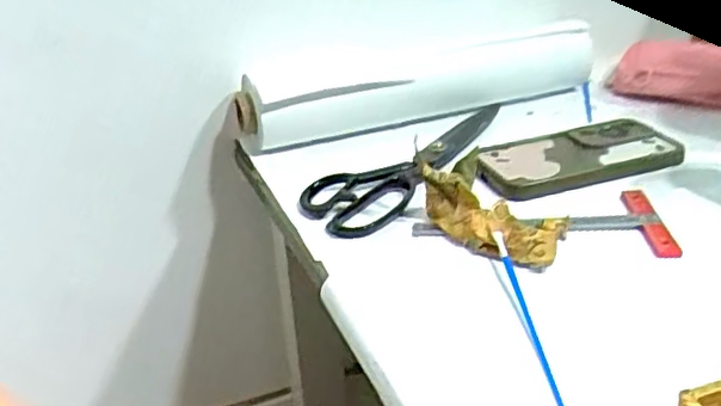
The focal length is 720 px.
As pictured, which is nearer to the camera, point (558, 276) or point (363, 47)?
point (558, 276)

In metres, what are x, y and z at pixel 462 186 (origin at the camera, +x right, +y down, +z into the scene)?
(0.069, -0.011, 0.490)

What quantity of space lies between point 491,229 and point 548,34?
0.935 feet

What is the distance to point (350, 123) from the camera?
64.9 centimetres

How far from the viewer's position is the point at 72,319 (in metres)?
0.735

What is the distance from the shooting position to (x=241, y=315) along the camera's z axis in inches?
31.37

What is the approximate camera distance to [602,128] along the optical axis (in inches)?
23.94

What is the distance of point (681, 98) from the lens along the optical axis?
0.694 meters

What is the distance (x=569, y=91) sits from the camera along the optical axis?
728 mm

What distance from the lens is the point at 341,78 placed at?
1.988 ft

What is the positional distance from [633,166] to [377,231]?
0.214 metres

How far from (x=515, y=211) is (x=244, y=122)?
0.891 feet

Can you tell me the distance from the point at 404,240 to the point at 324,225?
6.1cm

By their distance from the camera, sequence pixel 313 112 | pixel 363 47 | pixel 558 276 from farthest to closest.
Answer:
pixel 313 112
pixel 363 47
pixel 558 276

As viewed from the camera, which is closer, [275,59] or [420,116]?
[275,59]

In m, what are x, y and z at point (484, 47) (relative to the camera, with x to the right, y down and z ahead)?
(0.109, -0.137, 0.636)

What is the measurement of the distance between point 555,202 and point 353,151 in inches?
8.48

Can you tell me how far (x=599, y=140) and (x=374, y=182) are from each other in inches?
7.44

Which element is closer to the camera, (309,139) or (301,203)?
(301,203)

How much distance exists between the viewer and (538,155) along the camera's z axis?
23.27 inches

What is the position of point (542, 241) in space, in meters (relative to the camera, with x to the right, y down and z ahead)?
(0.118, 0.025, 0.466)

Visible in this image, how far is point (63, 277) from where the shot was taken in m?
0.725

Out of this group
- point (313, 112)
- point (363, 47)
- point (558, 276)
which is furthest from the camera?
point (313, 112)
